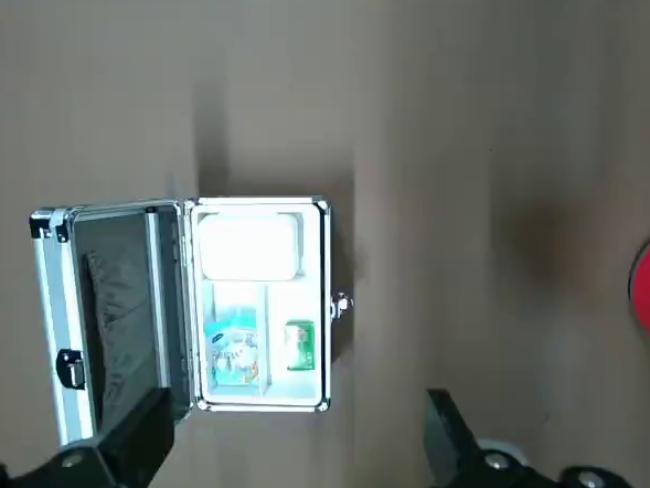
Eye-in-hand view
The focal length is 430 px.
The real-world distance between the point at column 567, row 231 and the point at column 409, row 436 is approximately 372 mm.
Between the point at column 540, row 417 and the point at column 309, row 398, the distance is 364 mm.
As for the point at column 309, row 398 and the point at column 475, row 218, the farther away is the point at column 475, row 218.
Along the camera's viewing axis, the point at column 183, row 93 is 573 mm out.
